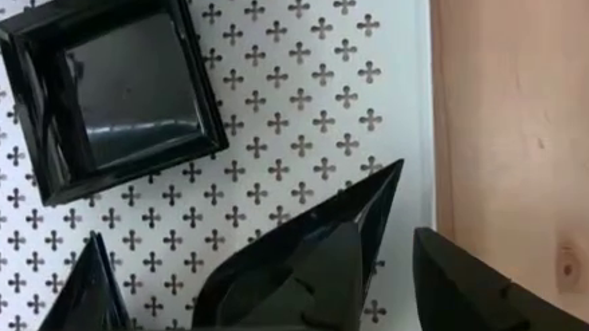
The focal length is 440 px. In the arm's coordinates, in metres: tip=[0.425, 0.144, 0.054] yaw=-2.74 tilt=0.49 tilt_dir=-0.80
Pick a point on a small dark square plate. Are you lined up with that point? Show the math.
Small dark square plate: pixel (101, 52)
Going straight down, the gripper lands at: (402, 237)
Offset right in the picture ~ -0.100 m
Offset up in the picture ~ 0.063 m
Picture right, in the arm's axes = (cos(yaw), sin(yaw)) = (cos(-2.74), sin(-2.74)) = (-0.920, -0.391)
Picture up, in the arm's axes = (-sin(yaw), cos(yaw)) = (0.391, -0.920)
Move = offset right * picture right + offset up * picture up = -0.100 * (-0.920, -0.391) + 0.063 * (0.391, -0.920) = (0.117, -0.019) m
New position = tip + move = (0.425, 0.144) + (0.117, -0.019) = (0.542, 0.125) m
Length of the move = sqrt(0.117**2 + (-0.019)**2) = 0.119 m
Lined up (within 0.02 m)? 0.119 >= 0.02, so no
